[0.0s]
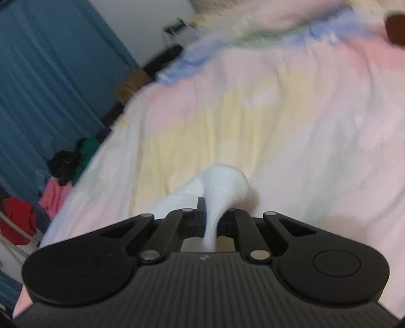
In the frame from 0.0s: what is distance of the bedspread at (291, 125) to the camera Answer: The depth of the bedspread at (291, 125) is 197 millimetres.
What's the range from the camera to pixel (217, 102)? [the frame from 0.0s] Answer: The z-distance from the camera to pixel (217, 102) is 313 millimetres.
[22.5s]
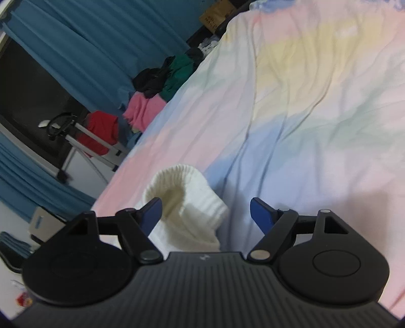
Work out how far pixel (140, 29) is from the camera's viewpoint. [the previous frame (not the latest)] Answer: The camera sees pixel (140, 29) at a depth of 1255 millimetres.
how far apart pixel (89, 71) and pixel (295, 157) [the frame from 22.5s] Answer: The estimated distance from pixel (295, 157) to pixel (89, 71) is 1684 millimetres.
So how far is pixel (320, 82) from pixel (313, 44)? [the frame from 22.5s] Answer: The direct distance between pixel (320, 82) and pixel (313, 44) works out to 134 millimetres.
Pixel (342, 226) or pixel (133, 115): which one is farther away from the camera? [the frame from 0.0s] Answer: Of pixel (342, 226) and pixel (133, 115), the one farther from the camera is pixel (133, 115).
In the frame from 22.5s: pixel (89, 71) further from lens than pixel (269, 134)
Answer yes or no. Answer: yes
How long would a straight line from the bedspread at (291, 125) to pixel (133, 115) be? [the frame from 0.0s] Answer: In the real scene, the bedspread at (291, 125) and pixel (133, 115) are separated by 448 millimetres, point to point.
